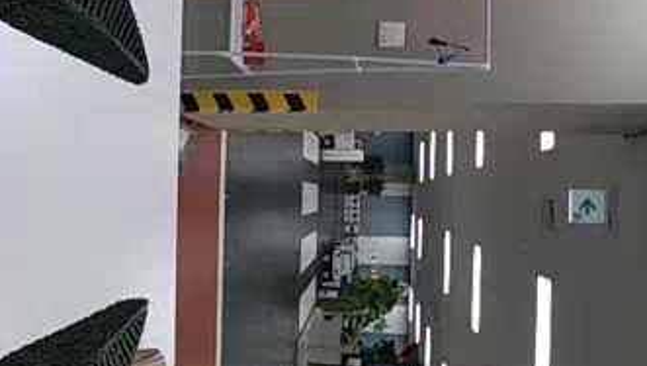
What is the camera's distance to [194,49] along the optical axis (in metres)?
2.191

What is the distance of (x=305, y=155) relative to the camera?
7.036 m

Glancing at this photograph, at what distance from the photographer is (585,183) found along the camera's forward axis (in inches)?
126.82

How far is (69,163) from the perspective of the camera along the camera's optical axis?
15.02 inches

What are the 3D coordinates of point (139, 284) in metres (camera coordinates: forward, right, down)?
(0.499, -0.220, 0.122)

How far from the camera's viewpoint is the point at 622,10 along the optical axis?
1972mm

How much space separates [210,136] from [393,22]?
1476 millimetres

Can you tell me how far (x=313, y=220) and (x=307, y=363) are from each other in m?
2.534

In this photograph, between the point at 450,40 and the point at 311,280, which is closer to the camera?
the point at 450,40

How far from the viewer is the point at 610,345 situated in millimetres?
2803

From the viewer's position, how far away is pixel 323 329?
342.77 inches

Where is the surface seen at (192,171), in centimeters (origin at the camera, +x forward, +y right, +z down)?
(265.1, -82.4, -7.3)

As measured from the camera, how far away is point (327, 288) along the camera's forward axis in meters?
9.070

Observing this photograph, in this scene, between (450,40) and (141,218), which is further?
(450,40)

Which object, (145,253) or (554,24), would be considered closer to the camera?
(145,253)

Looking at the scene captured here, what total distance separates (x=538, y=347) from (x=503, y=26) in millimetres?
3108

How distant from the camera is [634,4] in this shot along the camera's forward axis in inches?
77.46

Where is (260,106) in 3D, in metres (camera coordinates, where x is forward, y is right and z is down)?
(2.192, -0.324, -0.393)

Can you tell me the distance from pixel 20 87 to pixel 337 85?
6.086 feet

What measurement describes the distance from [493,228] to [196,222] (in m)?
4.219

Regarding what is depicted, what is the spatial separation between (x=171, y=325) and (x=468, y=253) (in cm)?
700.8

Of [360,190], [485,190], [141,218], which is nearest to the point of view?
[141,218]

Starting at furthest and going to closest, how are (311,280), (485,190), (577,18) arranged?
(311,280) → (485,190) → (577,18)
